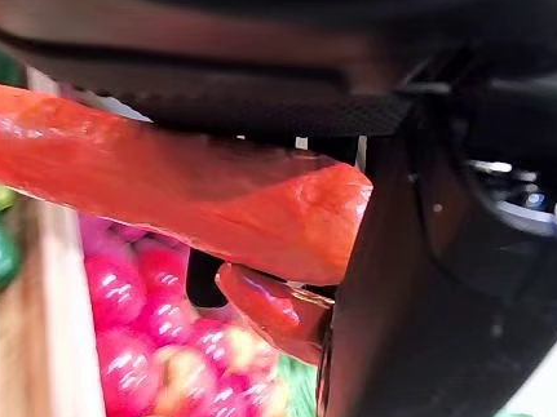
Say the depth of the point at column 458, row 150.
approx. 2.2 inches

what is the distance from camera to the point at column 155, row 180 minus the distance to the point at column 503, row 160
approx. 1.6 inches

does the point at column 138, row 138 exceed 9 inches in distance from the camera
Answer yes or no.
no

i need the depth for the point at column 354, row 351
approx. 3.1 inches

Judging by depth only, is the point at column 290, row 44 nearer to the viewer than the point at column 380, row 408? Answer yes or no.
yes

